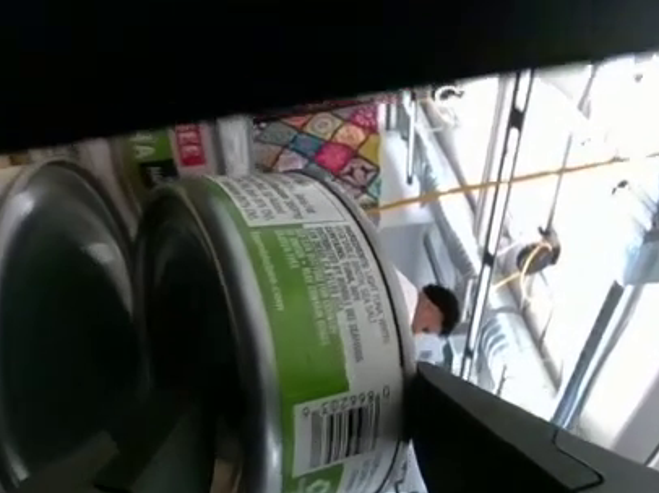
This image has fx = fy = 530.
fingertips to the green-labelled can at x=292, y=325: 0.02 m
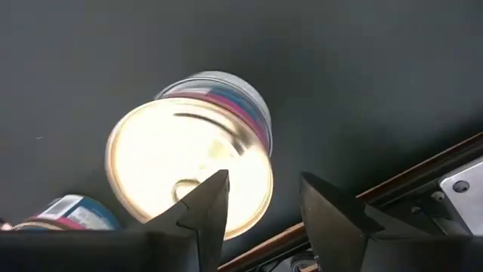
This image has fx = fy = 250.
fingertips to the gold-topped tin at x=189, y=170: 0.04 m
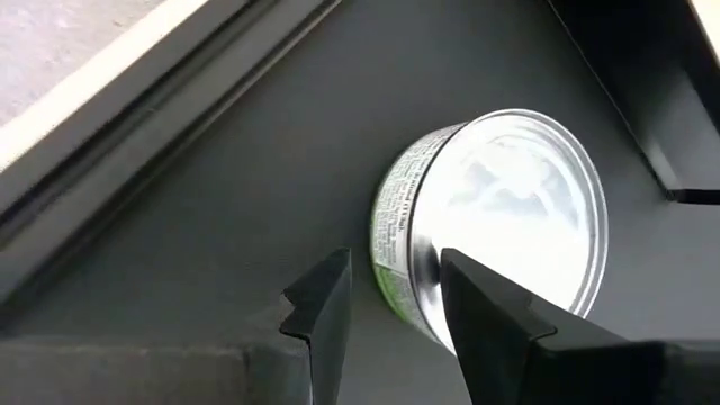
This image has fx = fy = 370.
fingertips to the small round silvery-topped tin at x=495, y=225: 0.04 m
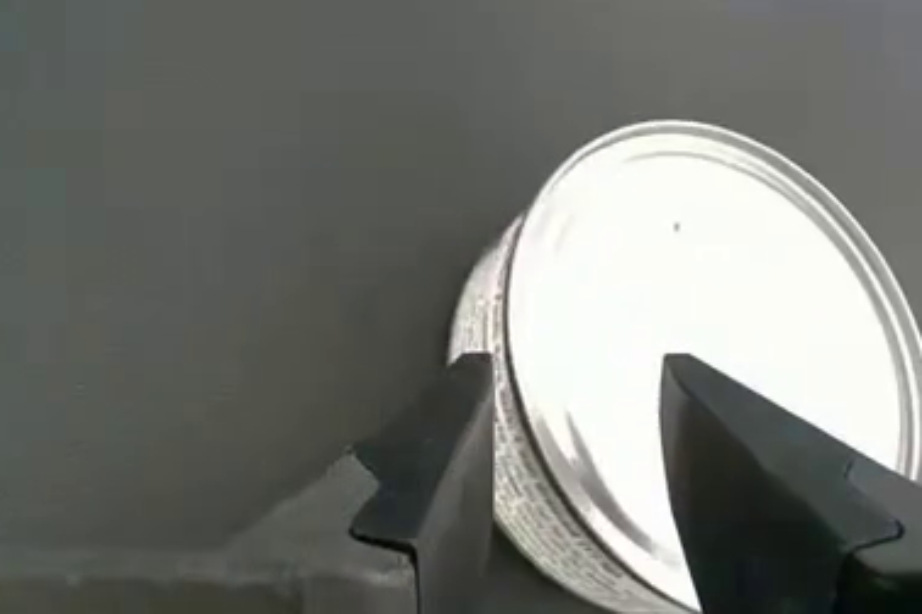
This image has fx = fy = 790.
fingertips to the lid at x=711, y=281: 0.04 m
